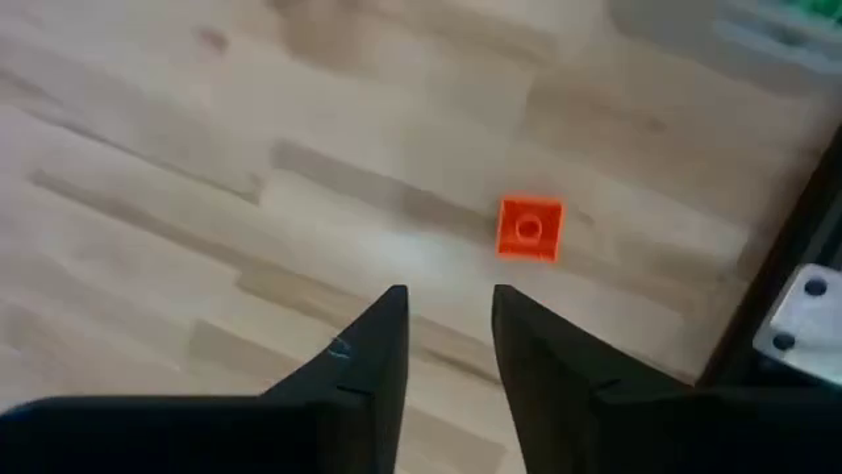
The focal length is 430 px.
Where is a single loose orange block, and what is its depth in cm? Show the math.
Location: (529, 227)
Endpoints: (497, 224), (561, 231)
Apparent size = sqrt((561 - 497)^2 + (231 - 224)^2) = 64 px
Actual size ≈ 3.3 cm
Distance from the camera = focal length * actual size / apparent size = 430 * 3.3 / 64 = 22.2 cm
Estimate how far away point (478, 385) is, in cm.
26.2
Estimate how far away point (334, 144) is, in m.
0.248
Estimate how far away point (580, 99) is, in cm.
22.6
